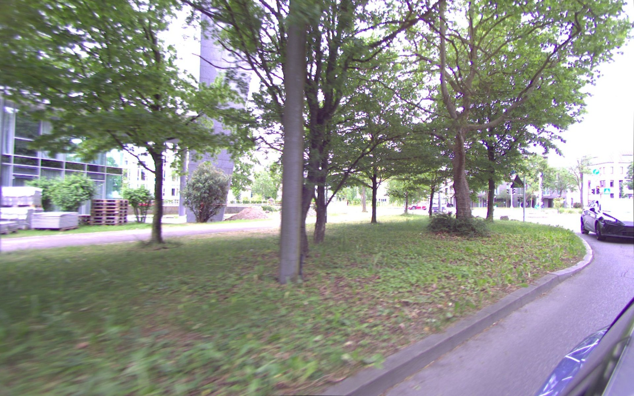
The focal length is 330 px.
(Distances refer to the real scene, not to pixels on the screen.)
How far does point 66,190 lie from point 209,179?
6527 mm

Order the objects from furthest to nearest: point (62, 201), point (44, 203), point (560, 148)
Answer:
point (560, 148) > point (44, 203) > point (62, 201)

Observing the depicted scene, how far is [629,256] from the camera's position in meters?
8.53

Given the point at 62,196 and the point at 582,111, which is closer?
the point at 582,111

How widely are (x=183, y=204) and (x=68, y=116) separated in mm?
11602

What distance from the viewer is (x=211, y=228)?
14513mm

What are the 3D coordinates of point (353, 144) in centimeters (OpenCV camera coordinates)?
(215, -254, 1725)

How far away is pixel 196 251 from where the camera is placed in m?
7.71

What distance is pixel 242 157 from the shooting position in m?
12.3

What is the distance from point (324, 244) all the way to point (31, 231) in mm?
10898

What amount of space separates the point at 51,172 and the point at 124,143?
15.8 m

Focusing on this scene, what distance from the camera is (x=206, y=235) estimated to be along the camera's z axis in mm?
12363

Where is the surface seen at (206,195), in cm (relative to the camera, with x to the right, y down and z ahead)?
(-588, 7, 1820)

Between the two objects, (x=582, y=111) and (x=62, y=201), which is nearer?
(x=582, y=111)

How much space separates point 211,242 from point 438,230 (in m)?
7.81

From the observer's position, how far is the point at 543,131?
16292 millimetres

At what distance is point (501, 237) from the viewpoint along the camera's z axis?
10487 mm

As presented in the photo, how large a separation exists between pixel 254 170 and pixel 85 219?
62.0ft

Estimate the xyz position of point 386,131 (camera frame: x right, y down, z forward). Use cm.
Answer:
(225, -185, 1002)

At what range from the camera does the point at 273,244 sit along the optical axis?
381 inches

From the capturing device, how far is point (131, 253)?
742 cm

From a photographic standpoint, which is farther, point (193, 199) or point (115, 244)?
point (193, 199)

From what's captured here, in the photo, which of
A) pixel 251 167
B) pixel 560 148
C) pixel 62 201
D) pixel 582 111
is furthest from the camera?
pixel 251 167
